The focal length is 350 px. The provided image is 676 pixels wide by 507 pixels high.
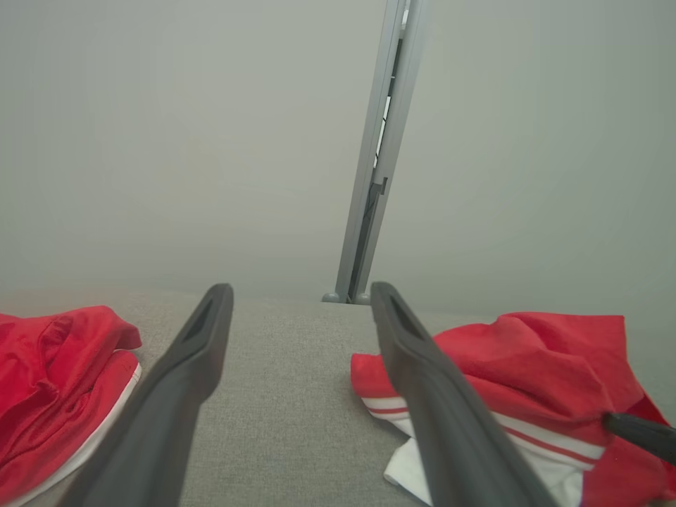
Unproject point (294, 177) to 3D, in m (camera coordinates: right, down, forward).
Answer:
(-0.085, -0.148, 0.669)

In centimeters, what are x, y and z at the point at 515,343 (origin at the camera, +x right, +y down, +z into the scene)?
(12.8, 6.5, 25.7)

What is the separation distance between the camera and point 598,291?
32.93 inches

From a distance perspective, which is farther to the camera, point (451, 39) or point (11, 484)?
point (451, 39)

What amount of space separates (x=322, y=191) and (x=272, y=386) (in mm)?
462

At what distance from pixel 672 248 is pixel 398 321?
3.367 feet

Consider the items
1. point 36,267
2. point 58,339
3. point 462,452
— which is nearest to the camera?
point 462,452

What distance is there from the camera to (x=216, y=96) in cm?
59.9

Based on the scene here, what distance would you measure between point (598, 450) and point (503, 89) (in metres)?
0.632

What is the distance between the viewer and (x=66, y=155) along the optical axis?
1.971 ft

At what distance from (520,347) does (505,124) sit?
569 mm

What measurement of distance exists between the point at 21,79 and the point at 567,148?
1015 millimetres

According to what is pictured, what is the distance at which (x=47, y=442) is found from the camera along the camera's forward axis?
0.177m

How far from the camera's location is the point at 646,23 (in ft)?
2.081

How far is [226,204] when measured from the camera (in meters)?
0.671

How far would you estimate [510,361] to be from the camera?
22.9 centimetres

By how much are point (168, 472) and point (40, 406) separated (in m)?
0.199

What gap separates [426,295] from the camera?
81.1 centimetres

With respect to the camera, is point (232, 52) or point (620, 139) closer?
point (232, 52)

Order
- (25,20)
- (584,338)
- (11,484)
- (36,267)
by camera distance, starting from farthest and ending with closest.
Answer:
(36,267), (25,20), (584,338), (11,484)

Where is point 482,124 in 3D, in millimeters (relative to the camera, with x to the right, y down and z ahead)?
(270, -243, 680)

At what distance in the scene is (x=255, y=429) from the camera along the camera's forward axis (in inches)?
9.61

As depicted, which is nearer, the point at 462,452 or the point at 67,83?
the point at 462,452
